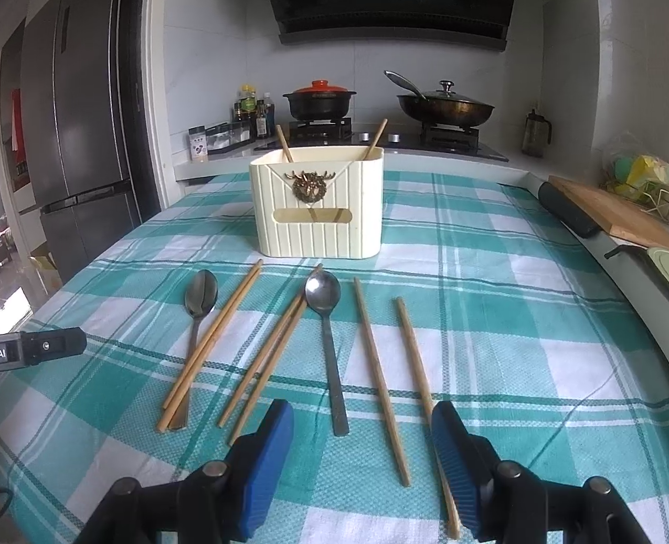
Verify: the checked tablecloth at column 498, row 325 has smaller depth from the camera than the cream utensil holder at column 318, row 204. yep
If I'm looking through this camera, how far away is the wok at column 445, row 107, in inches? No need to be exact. 33
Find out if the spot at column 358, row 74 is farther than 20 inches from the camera yep
